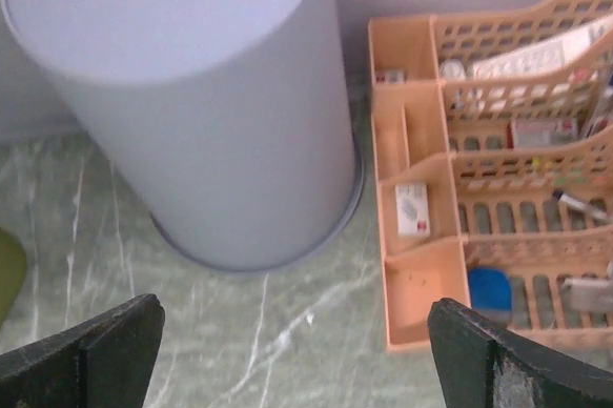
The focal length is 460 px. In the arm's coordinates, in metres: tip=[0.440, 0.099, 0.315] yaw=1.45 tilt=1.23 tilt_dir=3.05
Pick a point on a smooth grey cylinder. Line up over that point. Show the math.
Smooth grey cylinder: at (193, 117)
Going straight down, the gripper lands at: (335, 384)
Error right in the image ≈ -0.068 m
Error up in the image ≈ 0.129 m
Image right, in the arm's axes = (cos(yaw), sin(yaw)) = (cos(1.45), sin(1.45)) = (0.121, 0.993)
Image up, in the arm's axes = (-sin(yaw), cos(yaw)) = (-0.993, 0.121)
Move = error right × image right + error up × image up = -0.068 × (0.121, 0.993) + 0.129 × (-0.993, 0.121) = (-0.136, -0.052) m
New position = tip + move = (0.440, 0.099) + (-0.136, -0.052) = (0.304, 0.047) m
Length of the move = √((-0.136)² + (-0.052)²) = 0.146 m
Lined up to begin with (within 0.02 m)? 0.146 ≥ 0.02, so no
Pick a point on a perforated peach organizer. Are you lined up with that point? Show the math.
Perforated peach organizer: at (574, 168)
Going straight down, the gripper lands at: (335, 384)
Error right in the image ≈ 0.235 m
Error up in the image ≈ 0.191 m
Image right, in the arm's axes = (cos(yaw), sin(yaw)) = (cos(1.45), sin(1.45)) = (0.121, 0.993)
Image up, in the arm's axes = (-sin(yaw), cos(yaw)) = (-0.993, 0.121)
Move = error right × image right + error up × image up = 0.235 × (0.121, 0.993) + 0.191 × (-0.993, 0.121) = (-0.161, 0.256) m
New position = tip + move = (0.440, 0.099) + (-0.161, 0.256) = (0.279, 0.355) m
Length of the move = √((-0.161)² + 0.256²) = 0.302 m
Lined up (within 0.02 m)? 0.302 ≥ 0.02, so no
